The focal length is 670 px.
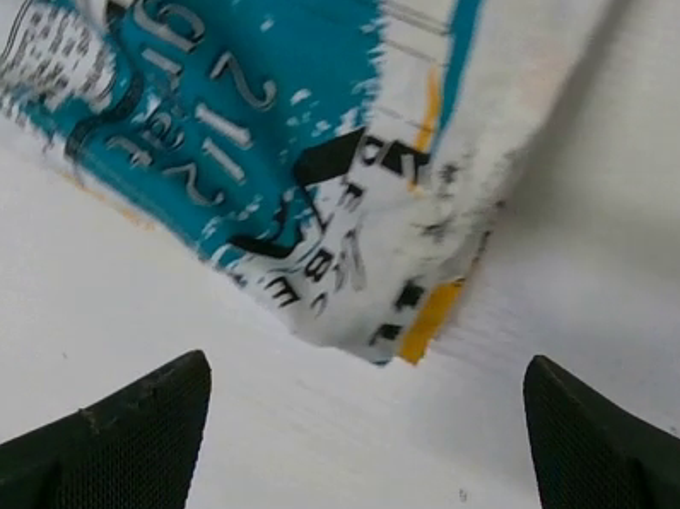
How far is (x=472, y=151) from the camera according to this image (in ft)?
0.529

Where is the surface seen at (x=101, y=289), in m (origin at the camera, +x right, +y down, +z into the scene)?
(-0.093, 0.014, 0.269)

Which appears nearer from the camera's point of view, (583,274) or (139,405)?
(139,405)

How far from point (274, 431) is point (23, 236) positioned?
131 millimetres

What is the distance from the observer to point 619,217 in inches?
6.79

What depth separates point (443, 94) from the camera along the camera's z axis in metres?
0.173

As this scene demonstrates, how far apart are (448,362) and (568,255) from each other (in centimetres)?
5.1

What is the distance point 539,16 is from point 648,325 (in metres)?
0.086

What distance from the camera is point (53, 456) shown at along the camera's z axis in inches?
3.51

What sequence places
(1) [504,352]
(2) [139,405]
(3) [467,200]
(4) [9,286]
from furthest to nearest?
(4) [9,286] → (1) [504,352] → (3) [467,200] → (2) [139,405]

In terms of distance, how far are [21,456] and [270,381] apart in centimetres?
15.5

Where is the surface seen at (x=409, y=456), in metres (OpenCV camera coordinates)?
(0.023, 0.069, 0.224)

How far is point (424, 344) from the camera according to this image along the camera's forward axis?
7.57 inches

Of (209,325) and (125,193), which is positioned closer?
(125,193)

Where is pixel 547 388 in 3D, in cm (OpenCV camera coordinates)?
(3.9, 2.5, 12.2)

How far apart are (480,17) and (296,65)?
0.055 metres

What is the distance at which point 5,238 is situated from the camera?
0.287 meters

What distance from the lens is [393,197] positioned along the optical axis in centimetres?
17.3

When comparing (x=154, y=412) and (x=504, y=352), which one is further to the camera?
(x=504, y=352)

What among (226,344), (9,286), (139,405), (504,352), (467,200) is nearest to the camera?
(139,405)

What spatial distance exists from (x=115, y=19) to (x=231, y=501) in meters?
0.181

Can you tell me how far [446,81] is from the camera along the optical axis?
173mm

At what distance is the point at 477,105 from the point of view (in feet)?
0.541
